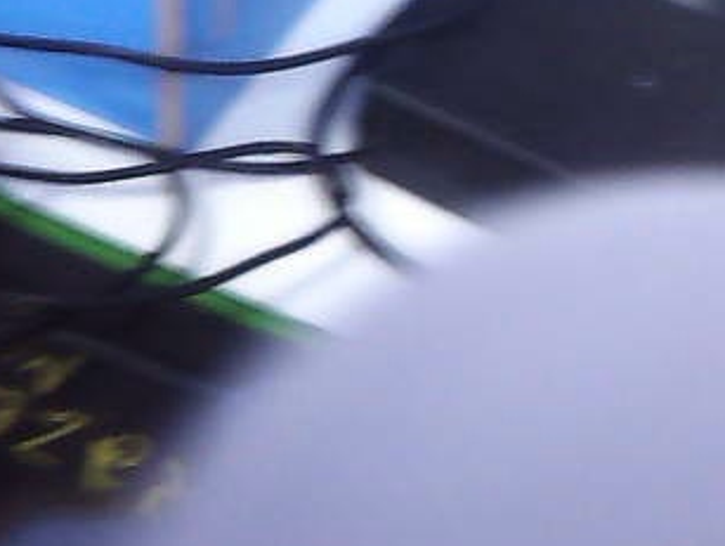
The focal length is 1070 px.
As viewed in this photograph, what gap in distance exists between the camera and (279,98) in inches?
10.84

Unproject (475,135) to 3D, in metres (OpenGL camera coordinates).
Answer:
(0.027, 0.032, -0.252)

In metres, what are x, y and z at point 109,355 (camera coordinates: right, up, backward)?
(-0.054, -0.017, -0.234)

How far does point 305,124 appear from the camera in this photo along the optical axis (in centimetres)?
27.2

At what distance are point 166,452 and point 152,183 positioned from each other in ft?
0.229

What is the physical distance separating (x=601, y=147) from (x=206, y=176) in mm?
96

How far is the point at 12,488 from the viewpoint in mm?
216

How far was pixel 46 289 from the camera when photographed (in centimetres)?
24.2

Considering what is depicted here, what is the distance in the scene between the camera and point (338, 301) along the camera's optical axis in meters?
0.247

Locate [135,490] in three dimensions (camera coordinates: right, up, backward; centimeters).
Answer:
(-4.4, -4.2, -21.8)

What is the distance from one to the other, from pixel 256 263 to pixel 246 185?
0.025m

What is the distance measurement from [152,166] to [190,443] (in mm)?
70

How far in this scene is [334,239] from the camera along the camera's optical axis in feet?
0.840

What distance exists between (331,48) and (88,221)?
72 mm

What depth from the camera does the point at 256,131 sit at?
10.67 inches

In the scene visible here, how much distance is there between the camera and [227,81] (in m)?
0.267

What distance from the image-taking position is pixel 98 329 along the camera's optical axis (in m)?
0.237

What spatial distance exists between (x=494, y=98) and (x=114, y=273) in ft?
0.323
